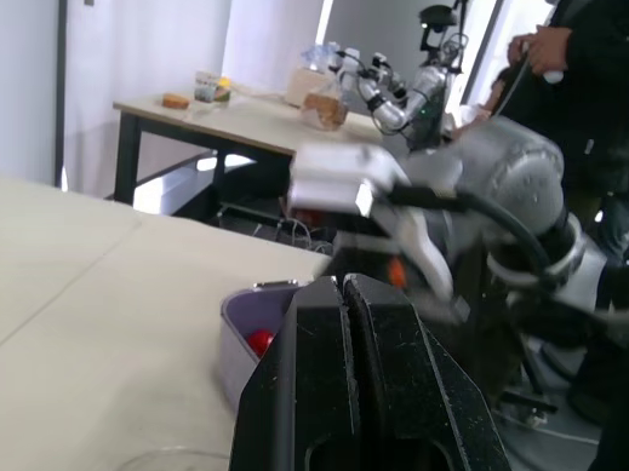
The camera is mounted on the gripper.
larger camera distance point (421, 241) or point (195, 99): Point (195, 99).
measured distance point (21, 319) to point (114, 435): 16.5 cm.
shallower of point (64, 39) and point (5, 367): Point (5, 367).
est. distance point (64, 39) to point (156, 400): 108.1 cm.
distance point (421, 241) to point (5, 367): 33.4 cm.
further back: point (21, 319) or point (114, 435): Point (21, 319).
camera depth of point (156, 400): 36.6 cm.
